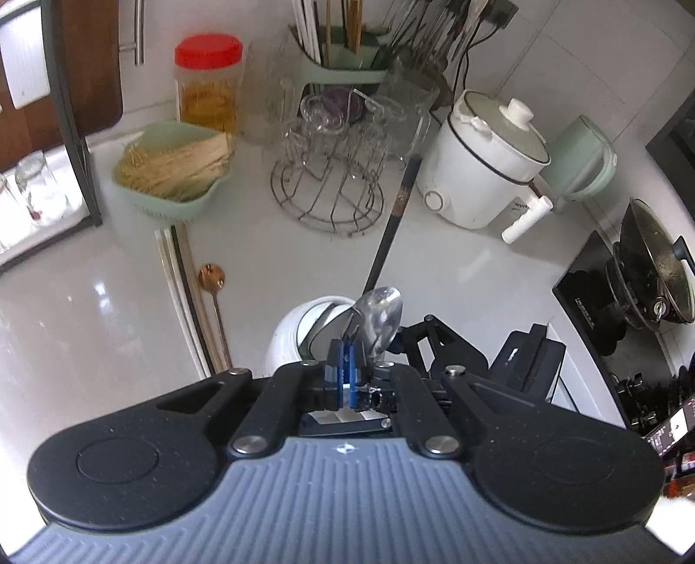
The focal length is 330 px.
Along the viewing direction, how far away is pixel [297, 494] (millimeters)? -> 46
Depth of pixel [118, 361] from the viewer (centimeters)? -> 26.6
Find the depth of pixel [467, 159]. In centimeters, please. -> 43.1
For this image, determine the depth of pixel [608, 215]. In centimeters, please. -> 78.4
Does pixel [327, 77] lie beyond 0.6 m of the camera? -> No.
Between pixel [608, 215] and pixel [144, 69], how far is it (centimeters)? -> 122.4
